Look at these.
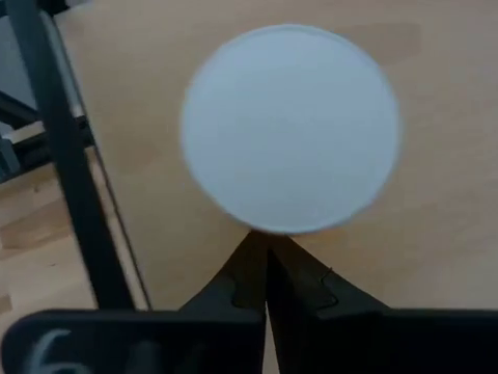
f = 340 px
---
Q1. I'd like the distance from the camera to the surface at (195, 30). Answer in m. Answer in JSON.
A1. {"answer_m": 0.141}

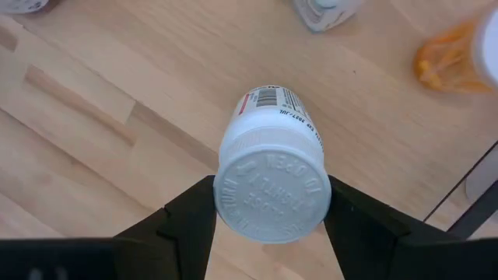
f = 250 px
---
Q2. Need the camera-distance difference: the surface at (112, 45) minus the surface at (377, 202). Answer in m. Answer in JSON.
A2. {"answer_m": 0.127}

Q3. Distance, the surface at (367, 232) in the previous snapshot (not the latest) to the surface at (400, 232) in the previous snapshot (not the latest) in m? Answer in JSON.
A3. {"answer_m": 0.012}

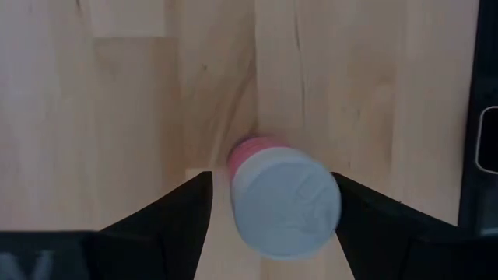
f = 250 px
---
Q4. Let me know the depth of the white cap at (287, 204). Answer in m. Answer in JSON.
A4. {"answer_m": 0.084}

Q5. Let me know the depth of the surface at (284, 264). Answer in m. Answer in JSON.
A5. {"answer_m": 0.174}

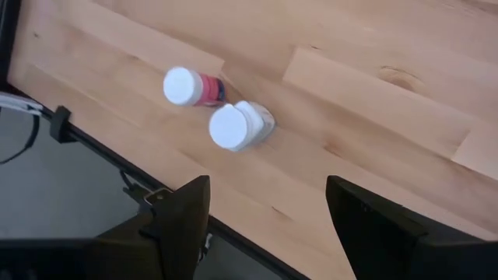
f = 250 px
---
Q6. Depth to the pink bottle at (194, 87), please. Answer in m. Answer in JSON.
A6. {"answer_m": 0.254}

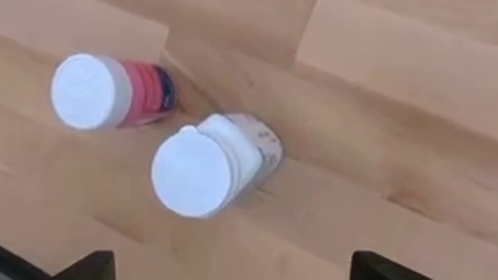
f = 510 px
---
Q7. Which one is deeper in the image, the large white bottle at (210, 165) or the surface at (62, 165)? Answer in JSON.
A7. {"answer": "surface at (62, 165)"}

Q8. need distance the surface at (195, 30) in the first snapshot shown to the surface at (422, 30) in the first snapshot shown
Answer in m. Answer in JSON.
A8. {"answer_m": 0.093}

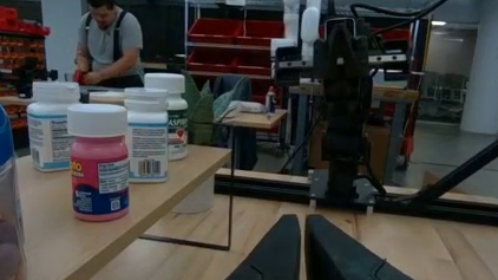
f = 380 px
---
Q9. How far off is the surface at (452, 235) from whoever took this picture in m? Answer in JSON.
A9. {"answer_m": 0.625}

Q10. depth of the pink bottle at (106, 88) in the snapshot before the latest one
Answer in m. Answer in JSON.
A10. {"answer_m": 0.247}

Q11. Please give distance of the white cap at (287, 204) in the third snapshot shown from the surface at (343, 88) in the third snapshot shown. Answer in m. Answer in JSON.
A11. {"answer_m": 0.107}

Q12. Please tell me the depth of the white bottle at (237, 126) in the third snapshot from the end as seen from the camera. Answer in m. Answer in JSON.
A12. {"answer_m": 0.233}

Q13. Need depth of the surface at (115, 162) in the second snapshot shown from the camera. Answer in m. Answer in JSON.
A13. {"answer_m": 0.389}

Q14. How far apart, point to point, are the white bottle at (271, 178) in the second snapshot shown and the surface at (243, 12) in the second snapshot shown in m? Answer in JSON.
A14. {"answer_m": 0.146}

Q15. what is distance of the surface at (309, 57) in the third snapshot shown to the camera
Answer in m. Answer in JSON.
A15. {"answer_m": 0.157}

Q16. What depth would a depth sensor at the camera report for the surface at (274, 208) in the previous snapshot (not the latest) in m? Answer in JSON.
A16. {"answer_m": 0.308}

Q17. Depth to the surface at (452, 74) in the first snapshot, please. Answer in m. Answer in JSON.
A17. {"answer_m": 0.134}

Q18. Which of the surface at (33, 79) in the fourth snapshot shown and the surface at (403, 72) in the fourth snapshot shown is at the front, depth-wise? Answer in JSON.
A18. {"answer": "surface at (403, 72) in the fourth snapshot shown"}

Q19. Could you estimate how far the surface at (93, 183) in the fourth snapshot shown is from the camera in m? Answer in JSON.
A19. {"answer_m": 1.552}

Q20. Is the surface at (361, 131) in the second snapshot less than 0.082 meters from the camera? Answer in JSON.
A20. {"answer": false}

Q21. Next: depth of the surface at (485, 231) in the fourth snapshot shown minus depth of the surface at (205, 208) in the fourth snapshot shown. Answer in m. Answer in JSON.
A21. {"answer_m": 0.148}

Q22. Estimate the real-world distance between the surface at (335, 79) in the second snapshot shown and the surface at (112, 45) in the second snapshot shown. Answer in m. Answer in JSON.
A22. {"answer_m": 0.179}

